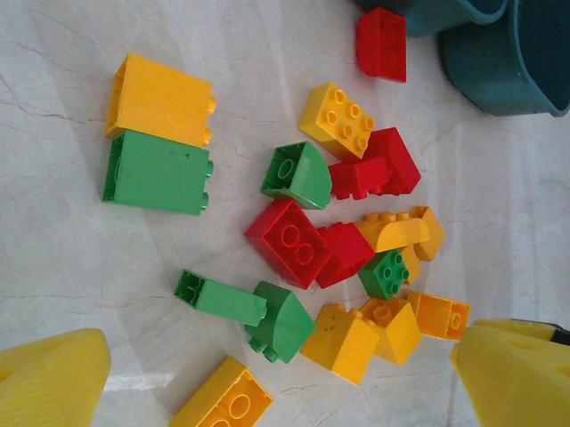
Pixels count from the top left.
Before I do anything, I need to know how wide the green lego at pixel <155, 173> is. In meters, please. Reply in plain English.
The width of the green lego at pixel <155, 173> is 0.031 m.
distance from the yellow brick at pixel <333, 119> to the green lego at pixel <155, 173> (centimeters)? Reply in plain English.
As the crow flies, the yellow brick at pixel <333, 119> to the green lego at pixel <155, 173> is 12.3 cm.
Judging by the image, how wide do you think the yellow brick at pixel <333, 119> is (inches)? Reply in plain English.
Width-wise, the yellow brick at pixel <333, 119> comes in at 1.3 in.
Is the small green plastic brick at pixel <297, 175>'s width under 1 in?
No.
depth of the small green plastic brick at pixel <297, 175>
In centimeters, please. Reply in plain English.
The distance between the lens and the small green plastic brick at pixel <297, 175> is 19.7 cm.
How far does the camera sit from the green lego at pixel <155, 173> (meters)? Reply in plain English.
The green lego at pixel <155, 173> lies at roughly 0.152 m from the camera.
